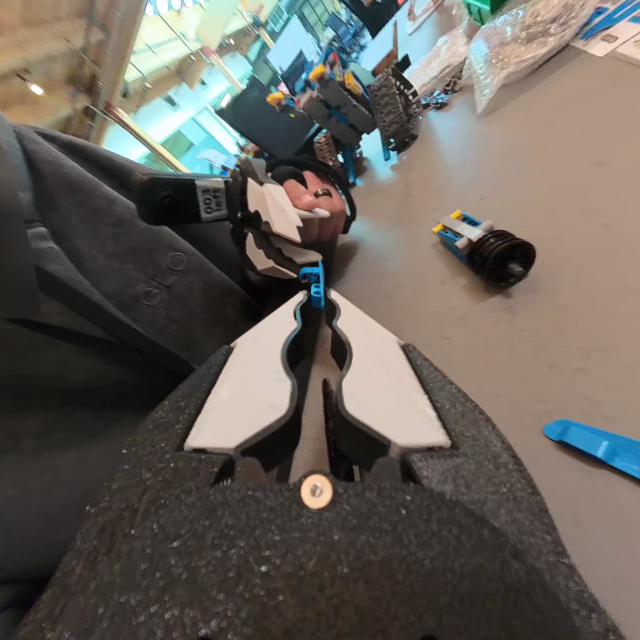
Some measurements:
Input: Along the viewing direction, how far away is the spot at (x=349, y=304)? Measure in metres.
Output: 0.118 m
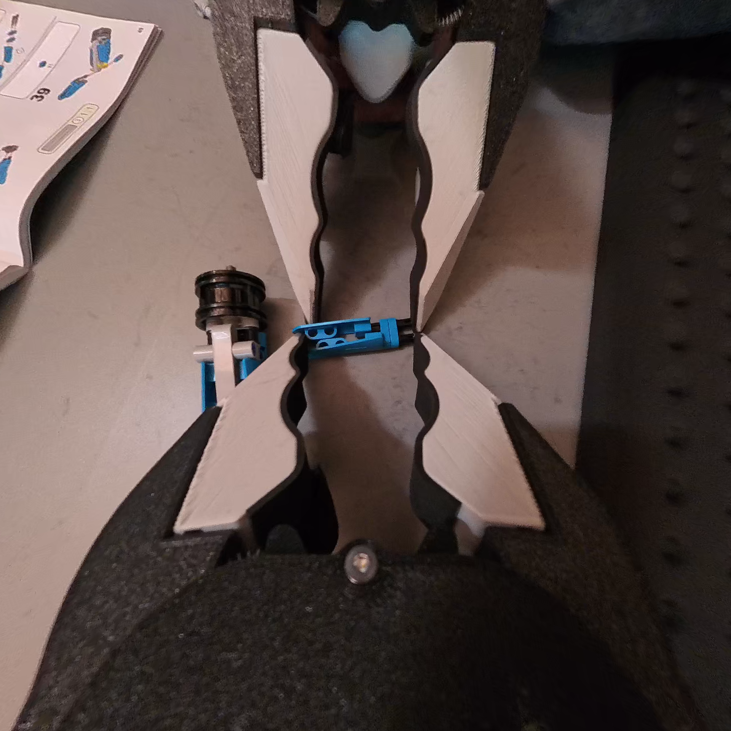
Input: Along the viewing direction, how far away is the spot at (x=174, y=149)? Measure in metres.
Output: 0.183 m
